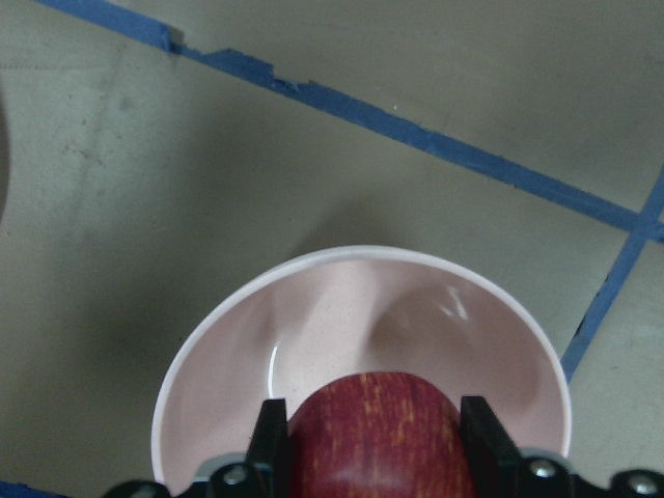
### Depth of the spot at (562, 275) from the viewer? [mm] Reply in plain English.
It's roughly 233 mm from the lens.

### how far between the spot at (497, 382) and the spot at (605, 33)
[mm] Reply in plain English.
They're about 158 mm apart.

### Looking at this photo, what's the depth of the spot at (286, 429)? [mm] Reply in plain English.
144 mm from the camera.

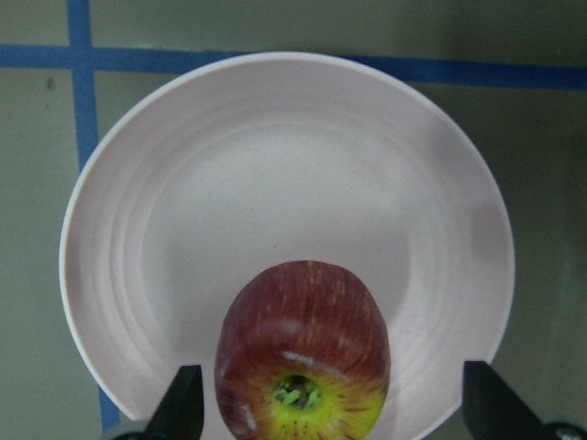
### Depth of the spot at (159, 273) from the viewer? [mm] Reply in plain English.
It's roughly 210 mm from the lens.

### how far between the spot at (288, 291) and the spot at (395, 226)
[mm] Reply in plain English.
They're about 71 mm apart.

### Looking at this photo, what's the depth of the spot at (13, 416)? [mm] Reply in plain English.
236 mm from the camera.

